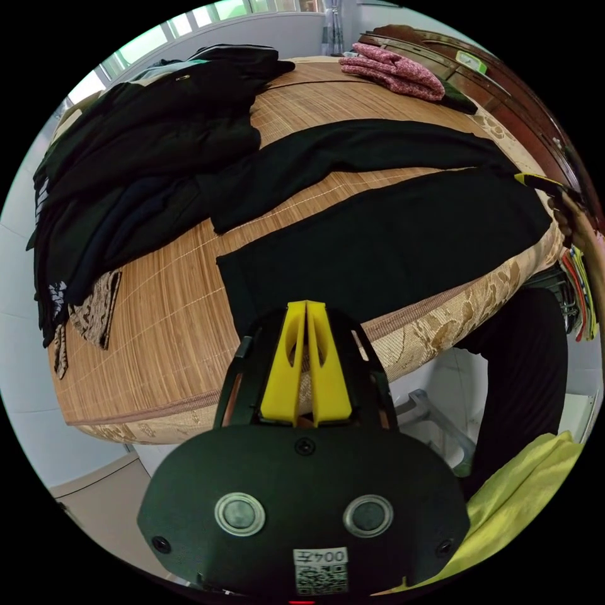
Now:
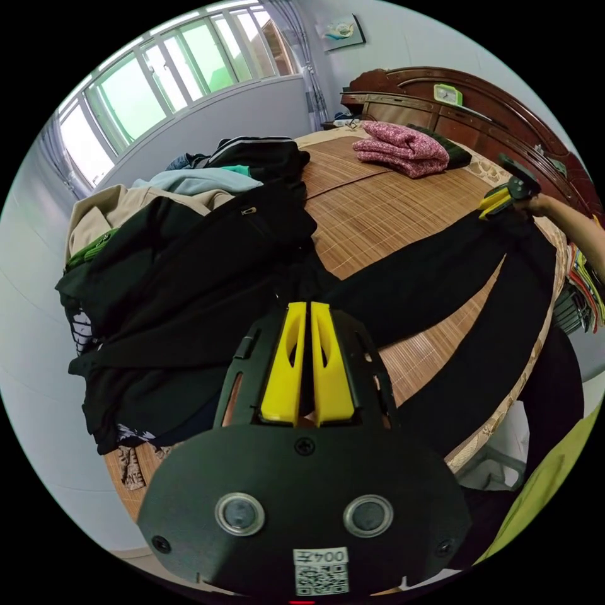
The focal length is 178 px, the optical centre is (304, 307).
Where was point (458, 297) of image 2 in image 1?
[396, 158]
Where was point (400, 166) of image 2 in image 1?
[382, 79]
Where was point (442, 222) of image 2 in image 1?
[405, 116]
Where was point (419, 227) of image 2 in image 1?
[374, 112]
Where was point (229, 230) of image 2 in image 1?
[161, 91]
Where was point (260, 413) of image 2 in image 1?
on the gripper
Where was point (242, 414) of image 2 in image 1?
on the gripper
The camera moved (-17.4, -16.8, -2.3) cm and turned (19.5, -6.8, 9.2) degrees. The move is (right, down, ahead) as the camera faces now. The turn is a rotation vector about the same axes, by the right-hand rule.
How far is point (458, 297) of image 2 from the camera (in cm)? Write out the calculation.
In image 1: (396, 158)
Lens distortion: too large to triangulate
Depth: about 28.4 cm
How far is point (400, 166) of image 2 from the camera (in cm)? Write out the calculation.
In image 1: (382, 79)
Lens distortion: too large to triangulate
Depth: about 49.1 cm
